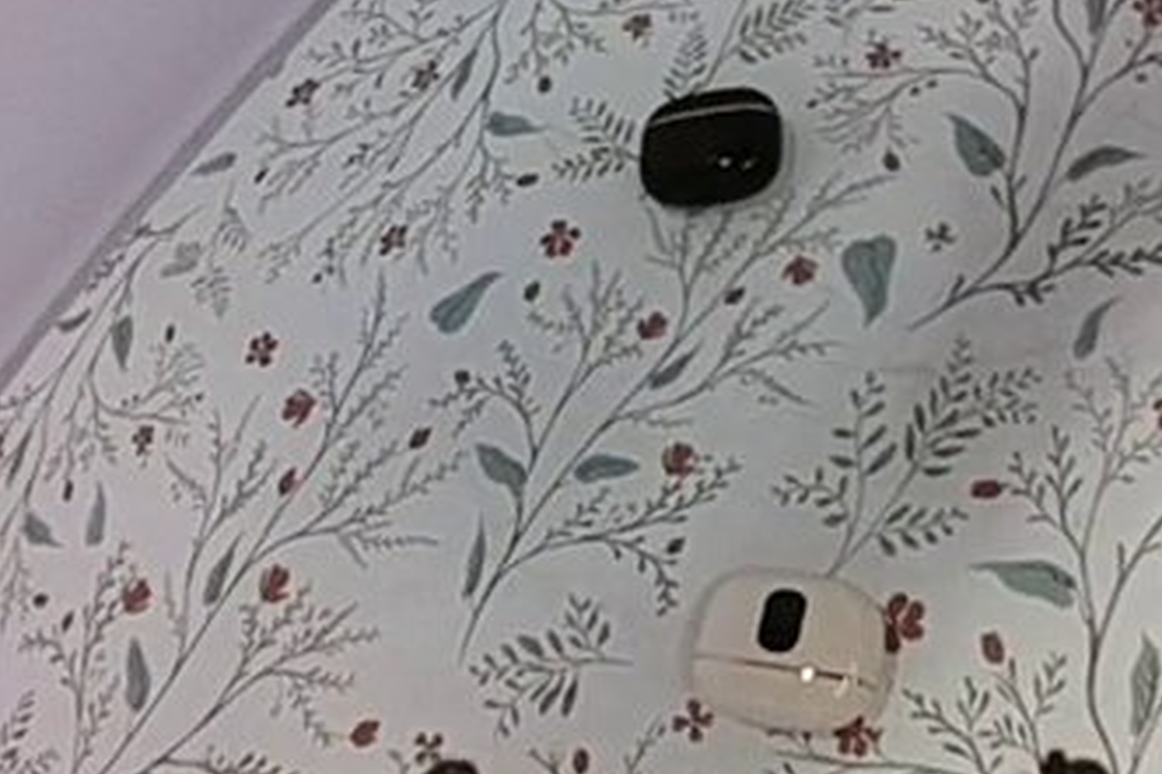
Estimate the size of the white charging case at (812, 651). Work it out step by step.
Actual size ~ 5.7 cm
Endpoints: (687, 651), (887, 651)
Size in the image = 887 - 687 = 200 px
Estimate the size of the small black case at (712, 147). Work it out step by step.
Actual size ~ 5.2 cm
Endpoints: (642, 147), (782, 147)
Size in the image = 782 - 642 = 140 px
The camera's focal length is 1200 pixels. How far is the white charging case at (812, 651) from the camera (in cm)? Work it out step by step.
Depth = focal length * actual size / size in the image = 1200 * 5.7 / 200 = 34.2 cm
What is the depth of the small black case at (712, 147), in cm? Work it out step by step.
Depth = focal length * actual size / size in the image = 1200 * 5.2 / 140 = 44.6 cm
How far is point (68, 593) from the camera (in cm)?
43.1
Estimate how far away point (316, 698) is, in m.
0.373
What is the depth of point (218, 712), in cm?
38.0
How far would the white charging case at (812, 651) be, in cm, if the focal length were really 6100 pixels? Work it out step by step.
Depth = focal length * actual size / size in the image = 6100 * 5.7 / 200 = 173.8 cm
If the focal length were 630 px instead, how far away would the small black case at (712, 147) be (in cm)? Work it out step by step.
Depth = focal length * actual size / size in the image = 630 * 5.2 / 140 = 23.4 cm
